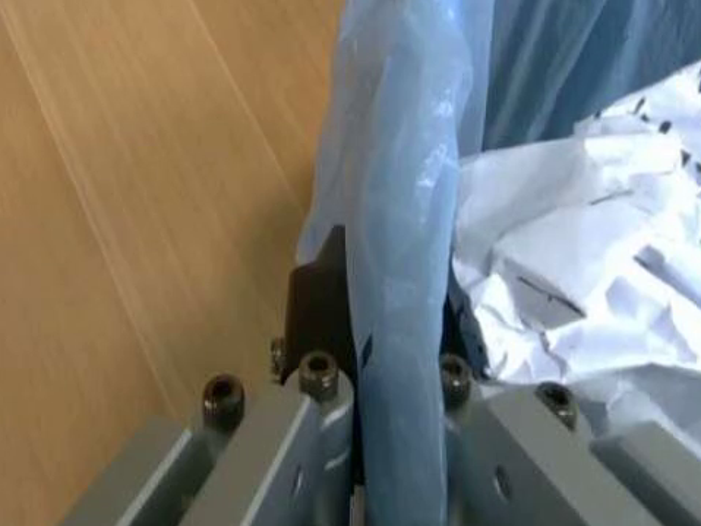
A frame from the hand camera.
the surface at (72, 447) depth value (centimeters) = 30.4
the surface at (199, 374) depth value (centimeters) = 32.3
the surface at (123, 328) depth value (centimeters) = 32.7
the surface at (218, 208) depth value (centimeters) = 35.7
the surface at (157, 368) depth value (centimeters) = 32.1
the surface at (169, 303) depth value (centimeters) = 33.4
